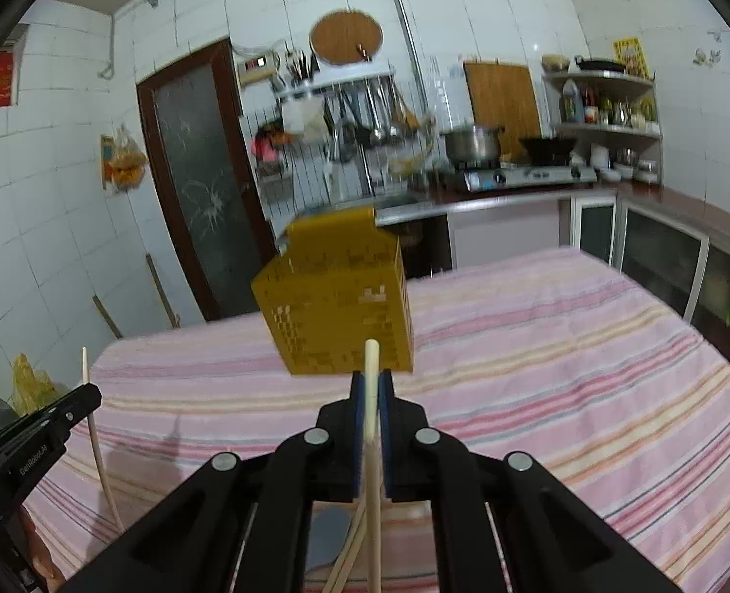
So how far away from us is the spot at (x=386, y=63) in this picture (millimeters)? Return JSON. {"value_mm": 1178}
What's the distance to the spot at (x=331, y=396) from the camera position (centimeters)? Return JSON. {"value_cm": 30.7}
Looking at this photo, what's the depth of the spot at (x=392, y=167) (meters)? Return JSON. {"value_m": 1.396}
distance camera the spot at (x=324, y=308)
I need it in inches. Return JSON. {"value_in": 11.6}
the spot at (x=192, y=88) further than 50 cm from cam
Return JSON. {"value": true}
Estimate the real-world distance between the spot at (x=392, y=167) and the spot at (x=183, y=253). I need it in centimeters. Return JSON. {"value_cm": 132.4}
